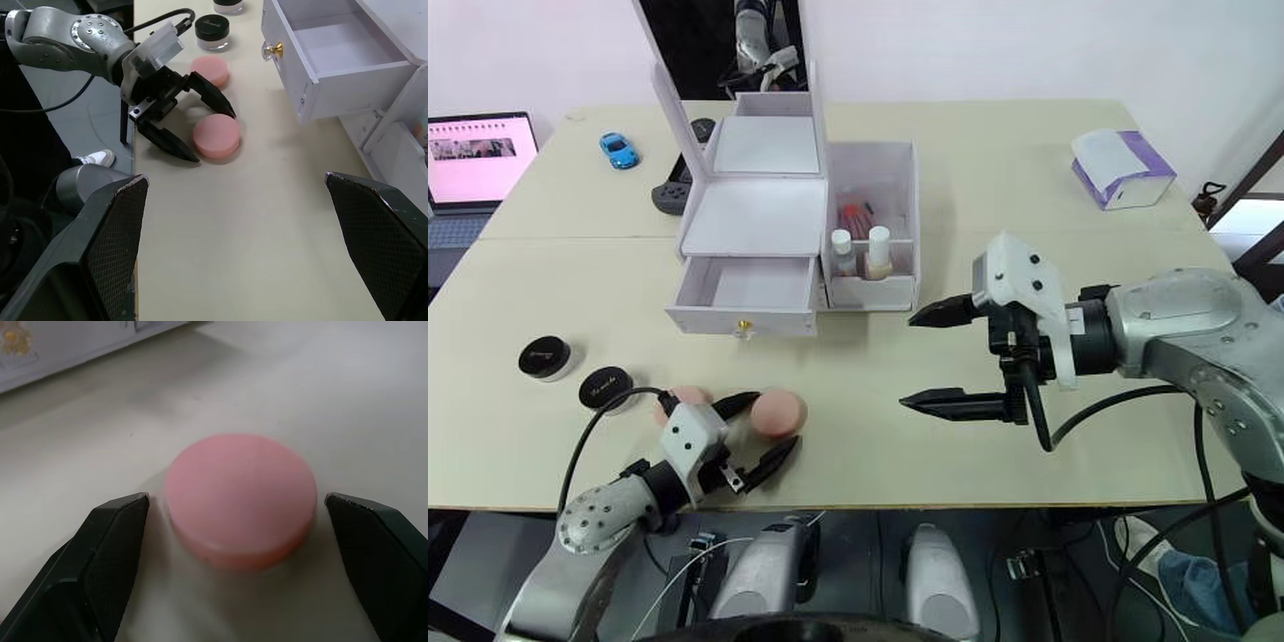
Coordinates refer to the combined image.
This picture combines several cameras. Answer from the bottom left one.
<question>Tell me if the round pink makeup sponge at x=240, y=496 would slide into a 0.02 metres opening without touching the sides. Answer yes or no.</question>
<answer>No.</answer>
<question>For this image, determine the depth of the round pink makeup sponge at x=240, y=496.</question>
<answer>0.084 metres.</answer>
